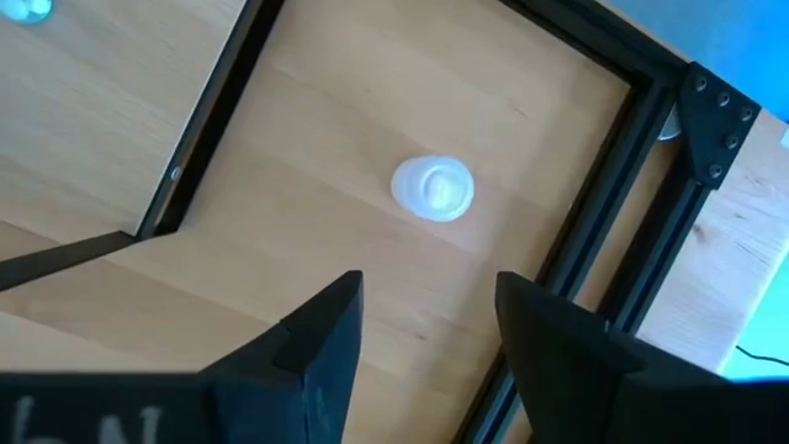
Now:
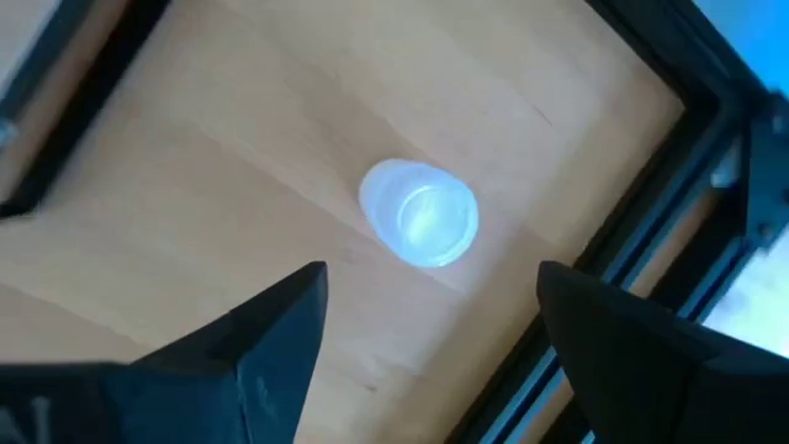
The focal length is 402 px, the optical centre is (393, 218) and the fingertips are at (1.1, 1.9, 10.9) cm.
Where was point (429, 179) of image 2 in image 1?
[438, 163]
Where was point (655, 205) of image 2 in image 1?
[617, 168]
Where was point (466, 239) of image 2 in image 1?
[468, 197]
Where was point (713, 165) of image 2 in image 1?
[658, 127]
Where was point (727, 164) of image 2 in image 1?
[670, 124]
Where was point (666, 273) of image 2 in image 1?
[643, 219]
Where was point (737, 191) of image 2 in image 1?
[684, 144]
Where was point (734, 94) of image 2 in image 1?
[661, 71]
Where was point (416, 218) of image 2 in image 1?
[433, 188]
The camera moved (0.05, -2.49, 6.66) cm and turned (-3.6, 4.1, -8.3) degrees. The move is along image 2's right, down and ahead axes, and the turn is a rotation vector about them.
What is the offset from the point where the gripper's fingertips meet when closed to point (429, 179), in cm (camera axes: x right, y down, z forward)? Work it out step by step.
Match in image 1: (438, 163)
Lens distortion: small
Corrected for the turn = (438, 163) rotated by (3.6, -4.1, 8.3) degrees = (419, 143)
Shift in y = 143 − 179 = -36 px
Pixels from centre = 143 − 218 = -75 px
Depth = (focal length × move down − pixels from centre × move ahead) ÷ shift = (402 × (-2.49) − (-75) × 6.66) ÷ (-36) = (-1000.98 − (-499.5)) ÷ (-36) = -501.48 ÷ (-36) = 13.9 cm
Right of the camera = (x − centre x) × depth ÷ focal length = (429 − 393) × 13.9 ÷ 402 = 1.2 cm
Down from the camera = (y − centre y) × depth ÷ focal length = (179 − 218) × 13.9 ÷ 402 = -1.3 cm
Offset = (right, down, depth) − fingertips = (1.2, -1.3, 13.9) − (1.1, 1.9, 10.9) = (0.1, -3.2, 3.0) cm
Between the fingers? no
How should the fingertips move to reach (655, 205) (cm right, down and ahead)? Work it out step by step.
Match in image 1: (617, 168)
Lens distortion: small
Corrected for the turn = (617, 168) rotated by (3.6, -4.1, 8.3) degrees = (589, 175)
Shift in x = 589 − 655 = -66 px
Pixels from centre = 589 − 393 = 196 px
Depth = (focal length × move right − pixels from centre × move ahead) ÷ shift = (402 × 0.05 − 196 × 6.66) ÷ (-66) = (20.1 − 1305.36) ÷ (-66) = -1285.26 ÷ (-66) = 19.5 cm
Right of the camera = (x − centre x) × depth ÷ focal length = (655 − 393) × 19.5 ÷ 402 = 12.7 cm
Down from the camera = (y − centre y) × depth ÷ focal length = (205 − 218) × 19.5 ÷ 402 = -0.6 cm
Offset = (right, down, depth) − fingertips = (12.7, -0.6, 19.5) − (1.1, 1.9, 10.9) = (11.6, -2.5, 8.6) cm
Between the fingers? no
